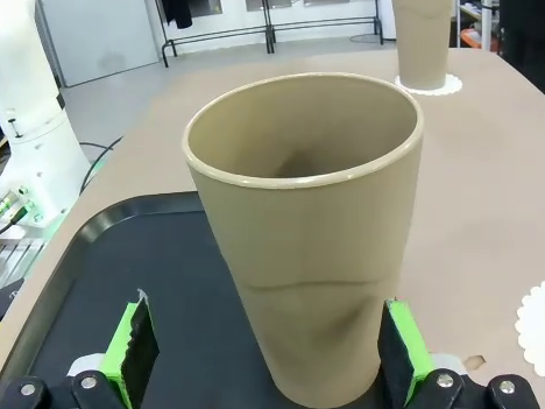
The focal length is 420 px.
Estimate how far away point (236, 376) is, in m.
0.235
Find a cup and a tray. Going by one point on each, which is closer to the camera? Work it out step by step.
Cup: at (302, 161), depth ≈ 19.5 cm
Tray: at (212, 394), depth ≈ 22.7 cm
Comparison: 19.5 < 22.7
Closer: cup
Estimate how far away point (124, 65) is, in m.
3.886
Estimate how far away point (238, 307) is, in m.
0.280
